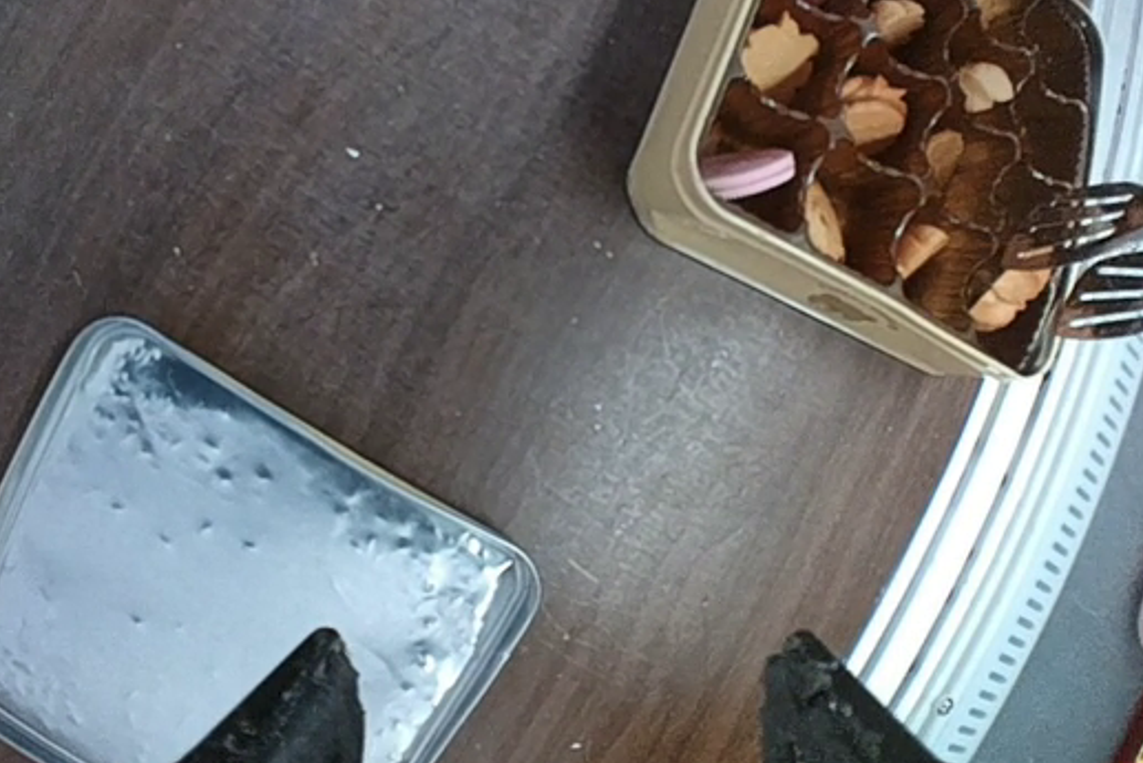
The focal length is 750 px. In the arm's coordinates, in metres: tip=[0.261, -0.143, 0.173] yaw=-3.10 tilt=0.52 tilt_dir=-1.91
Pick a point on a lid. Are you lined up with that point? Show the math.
Lid: pixel (202, 554)
Going straight down, the gripper lands at: (463, 462)
Error right in the image ≈ -0.095 m
Error up in the image ≈ -0.034 m
Image right, in the arm's axes = (cos(yaw), sin(yaw)) = (cos(-3.10), sin(-3.10)) = (-0.999, -0.042)
Image up, in the arm's axes = (-sin(yaw), cos(yaw)) = (0.042, -0.999)
Move = error right × image right + error up × image up = -0.095 × (-0.999, -0.042) + (-0.034) × (0.042, -0.999) = (0.093, 0.038) m
Target = tip + move = (0.261, -0.143) + (0.093, 0.038) = (0.354, -0.105) m
Distance to move = √(0.093² + 0.038²) = 0.100 m
Lined up (within 0.02 m)? 0.100 ≥ 0.02, so no
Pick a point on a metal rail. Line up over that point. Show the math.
Metal rail: pixel (1066, 463)
Going straight down, the gripper lands at: (463, 462)
Error right in the image ≈ 0.313 m
Error up in the image ≈ -0.027 m
Image right, in the arm's axes = (cos(yaw), sin(yaw)) = (cos(-3.10), sin(-3.10)) = (-0.999, -0.042)
Image up, in the arm's axes = (-sin(yaw), cos(yaw)) = (0.042, -0.999)
Move = error right × image right + error up × image up = 0.313 × (-0.999, -0.042) + (-0.027) × (0.042, -0.999) = (-0.314, 0.014) m
Target = tip + move = (0.261, -0.143) + (-0.314, 0.014) = (-0.053, -0.129) m
Distance to move = √((-0.314)² + 0.014²) = 0.314 m
Lined up already (within 0.02 m)? 0.314 ≥ 0.02, so no
